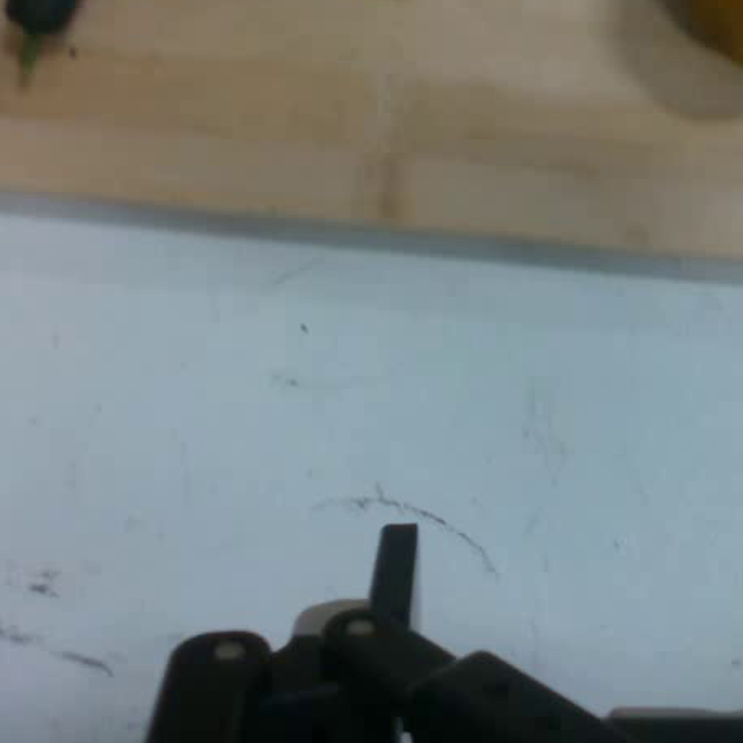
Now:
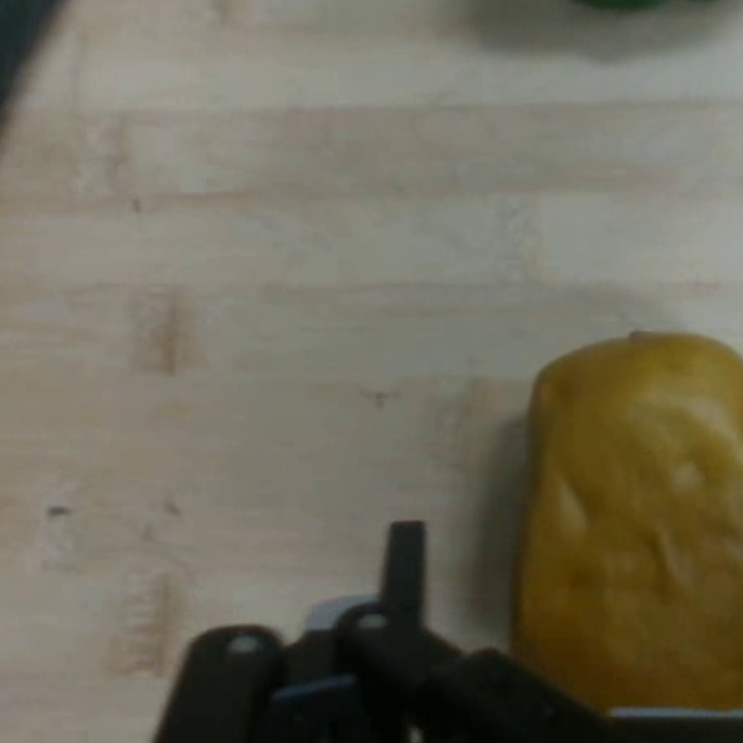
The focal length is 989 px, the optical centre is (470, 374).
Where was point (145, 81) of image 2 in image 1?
out of view
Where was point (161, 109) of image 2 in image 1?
out of view
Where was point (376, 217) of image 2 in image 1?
out of view
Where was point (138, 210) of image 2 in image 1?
out of view
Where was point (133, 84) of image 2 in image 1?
out of view
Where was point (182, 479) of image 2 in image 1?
out of view
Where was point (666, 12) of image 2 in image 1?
out of view
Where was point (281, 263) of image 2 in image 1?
out of view
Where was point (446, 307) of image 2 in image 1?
out of view
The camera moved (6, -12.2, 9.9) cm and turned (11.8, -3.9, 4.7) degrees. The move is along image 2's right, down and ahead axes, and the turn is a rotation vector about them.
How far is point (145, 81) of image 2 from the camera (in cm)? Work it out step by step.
Same point in image 1: out of view, so can't triangulate
Depth ≈ 26.1 cm
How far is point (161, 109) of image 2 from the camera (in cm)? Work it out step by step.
Same point in image 1: out of view, so can't triangulate
Depth ≈ 25.9 cm
